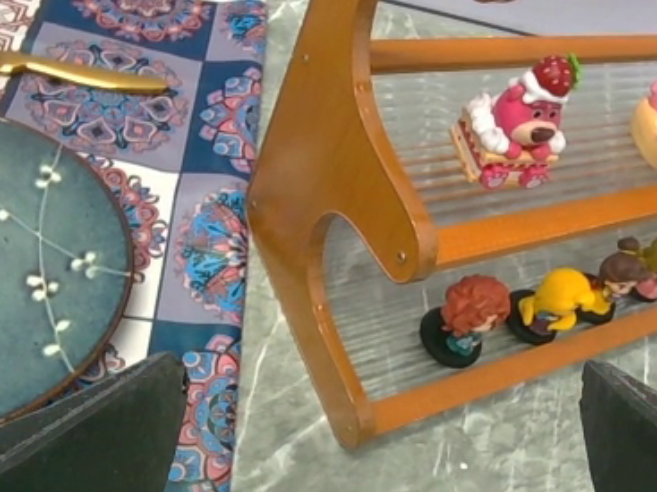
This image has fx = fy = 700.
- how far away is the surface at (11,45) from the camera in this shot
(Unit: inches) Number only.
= 20.8
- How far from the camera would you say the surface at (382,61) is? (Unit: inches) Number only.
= 15.4
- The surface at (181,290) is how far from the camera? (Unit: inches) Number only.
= 18.2
